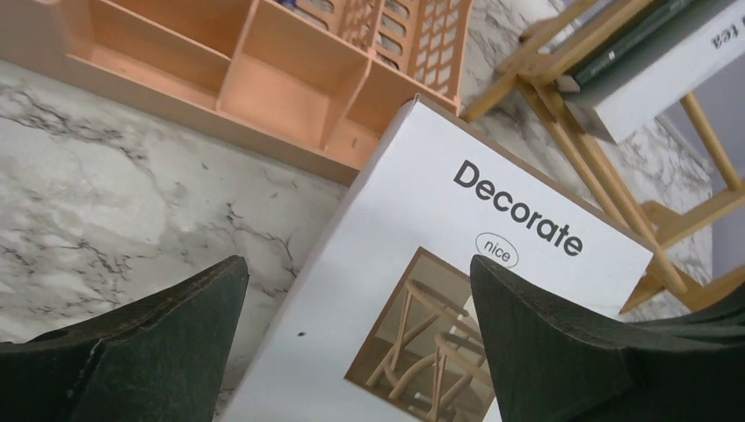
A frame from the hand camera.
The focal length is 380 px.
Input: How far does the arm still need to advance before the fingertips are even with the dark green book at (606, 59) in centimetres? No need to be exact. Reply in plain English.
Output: I'd say 22 centimeters.
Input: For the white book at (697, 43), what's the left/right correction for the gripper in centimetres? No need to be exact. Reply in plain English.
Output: It's 27 centimeters to the right.
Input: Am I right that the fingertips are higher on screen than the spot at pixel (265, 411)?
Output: Yes.
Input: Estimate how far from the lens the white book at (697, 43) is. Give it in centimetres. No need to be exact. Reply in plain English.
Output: 30 centimeters or so.
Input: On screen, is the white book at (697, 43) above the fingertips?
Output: Yes.
